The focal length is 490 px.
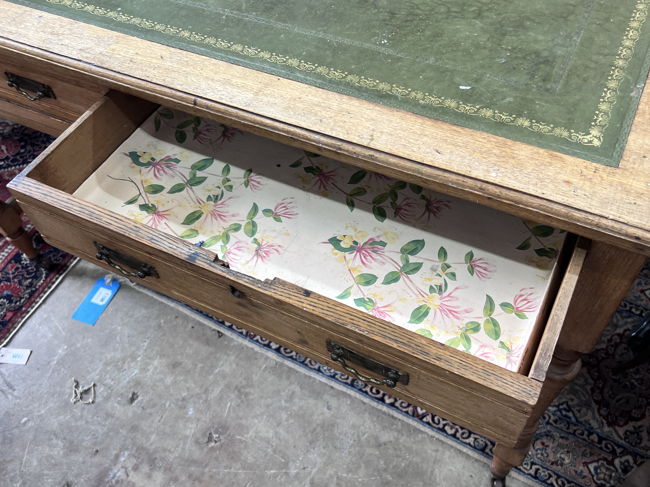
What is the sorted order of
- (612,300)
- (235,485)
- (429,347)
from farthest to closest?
(235,485) → (612,300) → (429,347)

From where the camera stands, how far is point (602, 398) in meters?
1.04

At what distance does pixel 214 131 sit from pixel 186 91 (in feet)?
1.00

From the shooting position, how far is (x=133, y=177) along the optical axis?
86 centimetres

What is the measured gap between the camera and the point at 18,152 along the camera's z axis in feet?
4.84

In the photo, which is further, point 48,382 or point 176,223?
point 48,382

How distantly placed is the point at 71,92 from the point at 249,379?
0.69 meters

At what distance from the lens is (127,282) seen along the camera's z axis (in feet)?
4.16

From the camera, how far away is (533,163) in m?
0.57

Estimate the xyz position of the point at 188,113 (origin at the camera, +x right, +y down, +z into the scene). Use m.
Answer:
(-0.23, -0.22, 0.82)

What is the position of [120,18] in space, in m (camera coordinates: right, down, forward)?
(-0.32, -0.36, 0.77)

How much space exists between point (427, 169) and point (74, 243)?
1.82 feet

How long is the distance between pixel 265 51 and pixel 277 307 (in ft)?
1.21

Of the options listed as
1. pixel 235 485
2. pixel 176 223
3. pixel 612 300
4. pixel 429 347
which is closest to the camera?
pixel 429 347

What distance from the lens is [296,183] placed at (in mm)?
879

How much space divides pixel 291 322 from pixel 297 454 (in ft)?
1.67

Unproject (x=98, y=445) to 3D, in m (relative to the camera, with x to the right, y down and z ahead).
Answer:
(-0.48, 0.43, 1.04)

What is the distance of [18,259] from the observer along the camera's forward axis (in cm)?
129

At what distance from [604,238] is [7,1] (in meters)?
0.97

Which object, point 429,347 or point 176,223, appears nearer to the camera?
point 429,347

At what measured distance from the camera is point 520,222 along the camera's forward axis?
31.8 inches

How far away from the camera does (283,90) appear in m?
0.65

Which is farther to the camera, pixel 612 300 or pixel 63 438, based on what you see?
pixel 63 438
